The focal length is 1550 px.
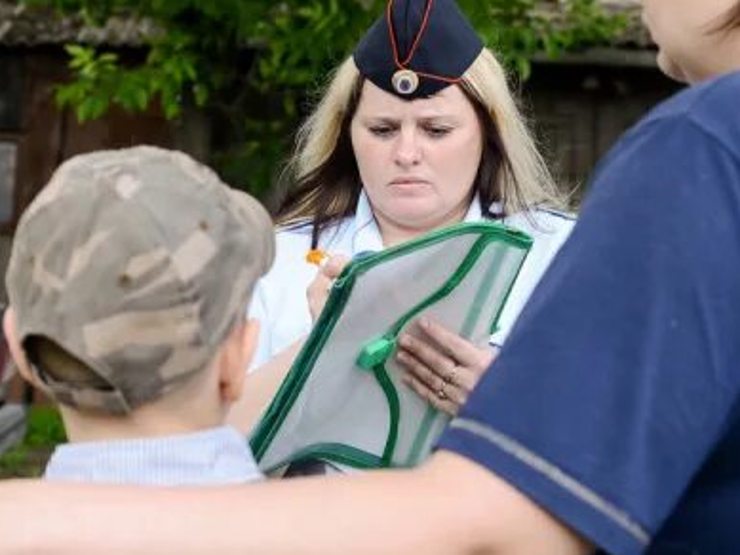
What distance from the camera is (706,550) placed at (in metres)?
1.24

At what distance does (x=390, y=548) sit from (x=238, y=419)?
870 mm

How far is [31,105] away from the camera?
38.6ft

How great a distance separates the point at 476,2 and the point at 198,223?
20.9 feet

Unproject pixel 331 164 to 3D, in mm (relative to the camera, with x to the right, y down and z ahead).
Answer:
(-66, -198, 2713)

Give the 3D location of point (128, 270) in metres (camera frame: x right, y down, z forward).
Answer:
(-0.20, -0.01, 1.27)

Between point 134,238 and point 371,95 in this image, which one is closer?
point 134,238

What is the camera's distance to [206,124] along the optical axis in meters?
9.95

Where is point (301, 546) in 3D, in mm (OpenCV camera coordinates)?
(-51, 198, 1154)

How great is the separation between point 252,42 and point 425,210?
6.65 metres

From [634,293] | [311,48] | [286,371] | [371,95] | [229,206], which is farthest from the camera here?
[311,48]

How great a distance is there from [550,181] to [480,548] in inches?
67.1

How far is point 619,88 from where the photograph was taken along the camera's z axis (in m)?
11.8

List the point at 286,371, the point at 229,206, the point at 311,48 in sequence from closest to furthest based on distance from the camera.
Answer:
the point at 229,206 → the point at 286,371 → the point at 311,48

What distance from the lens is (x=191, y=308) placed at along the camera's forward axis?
130 cm

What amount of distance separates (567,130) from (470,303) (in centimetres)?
1027

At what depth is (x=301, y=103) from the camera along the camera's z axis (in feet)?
31.5

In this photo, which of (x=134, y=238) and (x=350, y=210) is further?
(x=350, y=210)

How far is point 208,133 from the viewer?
32.5ft

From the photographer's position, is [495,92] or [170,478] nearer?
[170,478]

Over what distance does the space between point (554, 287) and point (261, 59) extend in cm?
758

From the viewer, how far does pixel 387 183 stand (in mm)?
2526

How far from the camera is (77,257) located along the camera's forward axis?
127 centimetres
